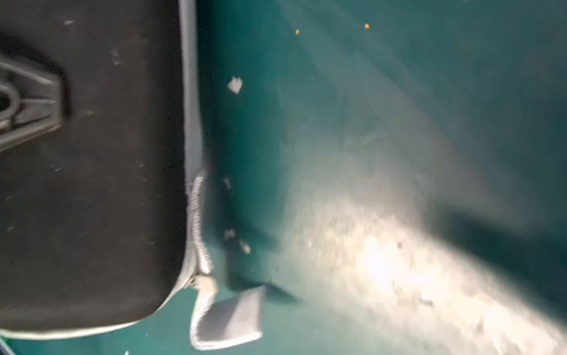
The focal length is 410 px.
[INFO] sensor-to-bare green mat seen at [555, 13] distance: 9.6 cm
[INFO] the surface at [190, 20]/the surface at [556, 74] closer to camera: the surface at [556, 74]
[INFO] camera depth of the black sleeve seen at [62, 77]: 13.9 cm
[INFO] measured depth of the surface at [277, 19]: 14.6 cm
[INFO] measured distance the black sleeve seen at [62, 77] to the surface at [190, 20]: 4.6 cm
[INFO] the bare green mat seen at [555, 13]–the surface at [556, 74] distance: 1.4 cm
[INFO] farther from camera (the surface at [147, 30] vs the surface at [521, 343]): the surface at [147, 30]
